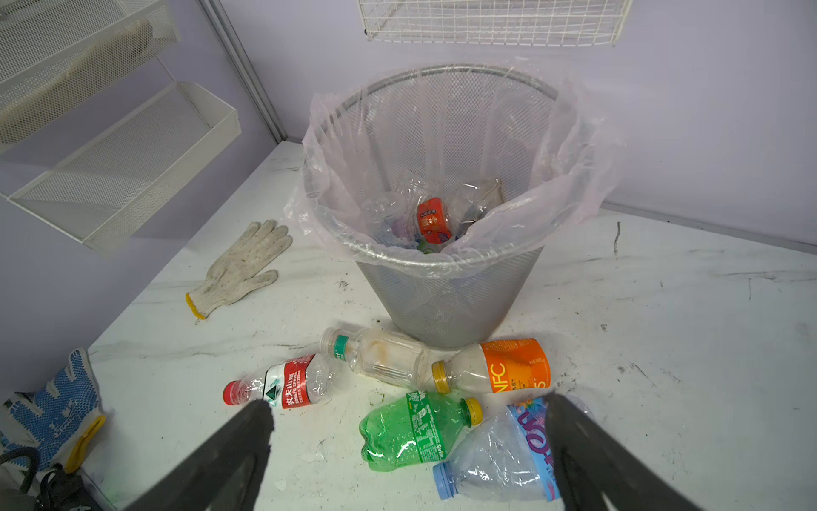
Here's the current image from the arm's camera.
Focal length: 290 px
> If the white knitted glove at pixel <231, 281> and the green bottle at pixel <409, 432> were towed in a line straight toward the camera, would the white knitted glove be in front?
a) yes
b) no
b)
> If the photo were read like a map with north at the top, which of the green bottle at pixel <409, 432> or the white knitted glove would be further south?
a) the green bottle
b) the white knitted glove
a)
> Would the white knitted glove have to shift left in the image to move horizontally toward the green bottle at pixel <409, 432>?
a) yes
b) no
b)
> If every pixel's x were replaced by width minus x, which side would the white knitted glove land on, left or right?
a) right
b) left
a)
> When rendering a z-buffer whose values increase with distance from the camera, which has the smaller value, the green bottle at pixel <409, 432> or the white knitted glove?
a) the green bottle
b) the white knitted glove
a)
